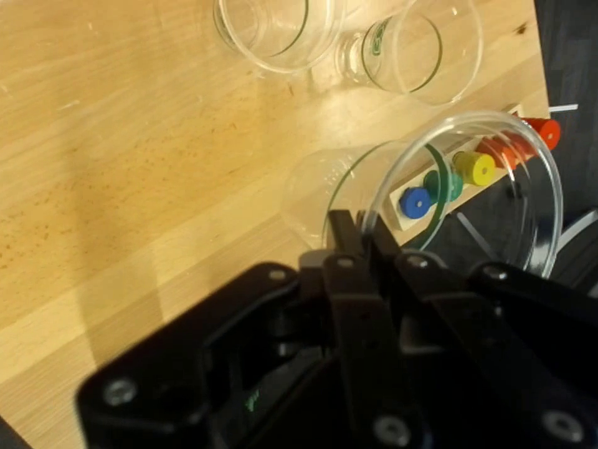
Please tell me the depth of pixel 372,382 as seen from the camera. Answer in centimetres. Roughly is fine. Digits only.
8
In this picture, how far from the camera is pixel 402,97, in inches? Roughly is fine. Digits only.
20
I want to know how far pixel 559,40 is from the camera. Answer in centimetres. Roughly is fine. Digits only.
195
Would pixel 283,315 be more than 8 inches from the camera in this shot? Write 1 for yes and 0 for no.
0
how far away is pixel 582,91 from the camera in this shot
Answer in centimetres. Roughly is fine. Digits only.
210
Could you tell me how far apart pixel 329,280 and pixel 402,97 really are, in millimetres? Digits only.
426
